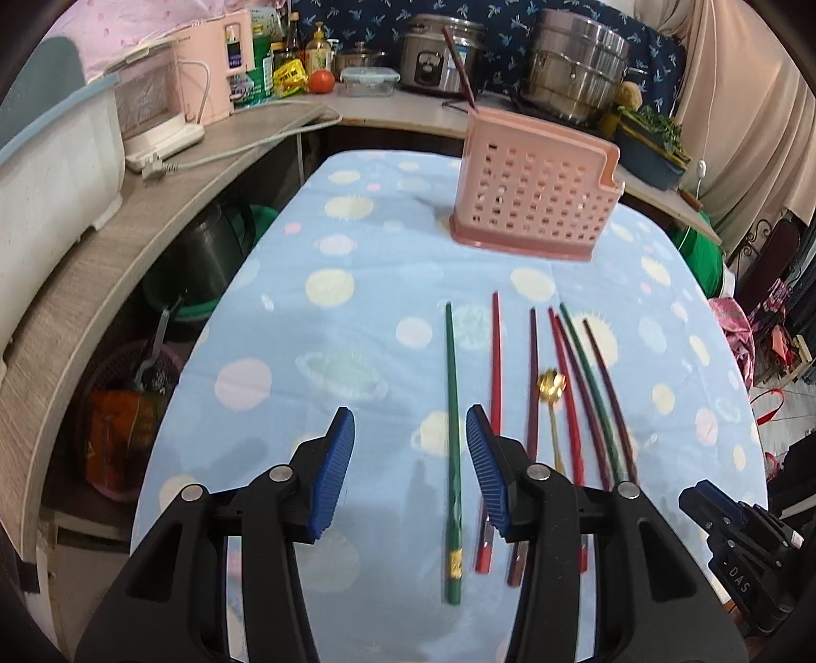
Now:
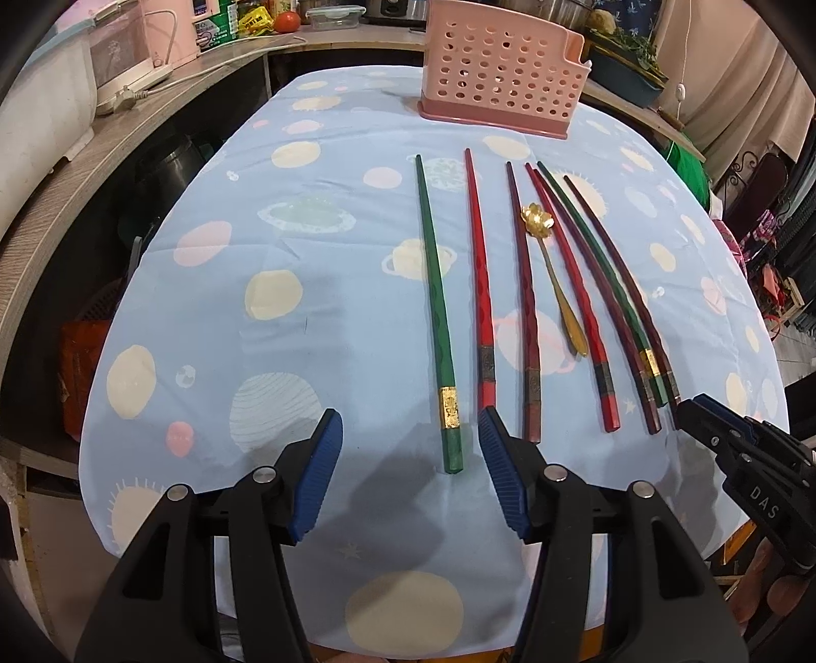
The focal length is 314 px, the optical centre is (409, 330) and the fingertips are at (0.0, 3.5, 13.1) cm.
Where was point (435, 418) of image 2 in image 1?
[442, 570]
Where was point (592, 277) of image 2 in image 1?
[591, 438]
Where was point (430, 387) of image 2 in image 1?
[441, 548]
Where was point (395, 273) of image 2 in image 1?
[421, 449]
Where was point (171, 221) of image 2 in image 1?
[208, 343]
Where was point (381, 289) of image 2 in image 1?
[408, 463]
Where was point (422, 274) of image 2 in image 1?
[444, 450]
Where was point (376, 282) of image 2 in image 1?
[404, 457]
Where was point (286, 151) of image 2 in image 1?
[319, 281]
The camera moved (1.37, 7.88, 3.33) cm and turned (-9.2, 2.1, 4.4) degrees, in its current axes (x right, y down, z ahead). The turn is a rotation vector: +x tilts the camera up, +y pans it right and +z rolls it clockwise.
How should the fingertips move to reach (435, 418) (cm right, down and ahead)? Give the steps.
Match in image 1: (442, 570)
Lens distortion: too large to triangulate
Depth ≈ 14.1 cm
Right of the camera ≈ 1.2 cm
Down from the camera ≈ 4.1 cm
Offset = (right, down, depth) − fingertips = (1.2, 4.1, 14.1) − (0.0, 3.5, 13.1) = (1.2, 0.6, 1.0) cm
Between the fingers? maybe
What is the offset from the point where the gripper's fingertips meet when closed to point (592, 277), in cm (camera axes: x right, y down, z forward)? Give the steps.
Match in image 1: (591, 438)
Lens distortion: too large to triangulate
Depth ≈ 19.3 cm
Right of the camera ≈ 13.0 cm
Down from the camera ≈ -3.8 cm
Offset = (right, down, depth) − fingertips = (13.0, -3.8, 19.3) − (0.0, 3.5, 13.1) = (13.0, -7.3, 6.2) cm
Between the fingers? no
